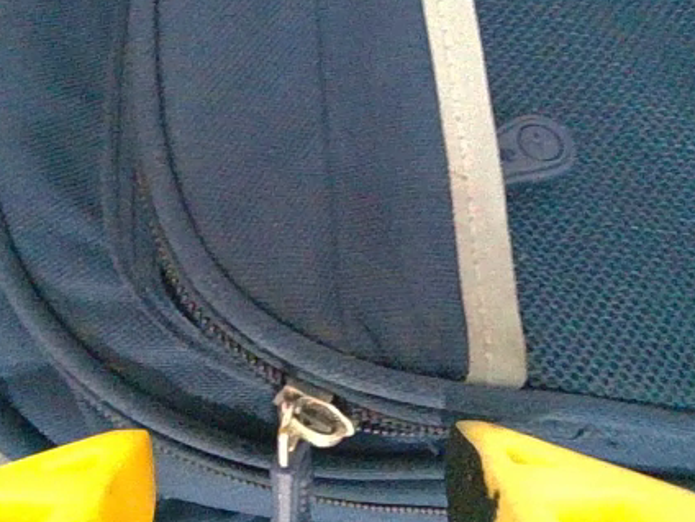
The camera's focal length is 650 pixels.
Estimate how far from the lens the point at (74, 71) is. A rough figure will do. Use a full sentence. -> From where the picture was taken, the point at (74, 71) is about 11 cm away.
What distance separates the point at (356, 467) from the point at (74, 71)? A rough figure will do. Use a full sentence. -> Measured point to point, the point at (356, 467) and the point at (74, 71) are 9 cm apart.
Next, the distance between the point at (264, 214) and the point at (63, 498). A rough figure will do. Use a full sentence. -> The distance separating the point at (264, 214) and the point at (63, 498) is roughly 5 cm.
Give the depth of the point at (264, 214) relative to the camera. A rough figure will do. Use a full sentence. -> The point at (264, 214) is at a depth of 10 cm.
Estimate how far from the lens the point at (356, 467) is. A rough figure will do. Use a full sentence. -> Along the camera's viewing axis, the point at (356, 467) is 12 cm out.
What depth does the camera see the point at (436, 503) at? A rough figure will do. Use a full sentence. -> The camera is separated from the point at (436, 503) by 12 cm.
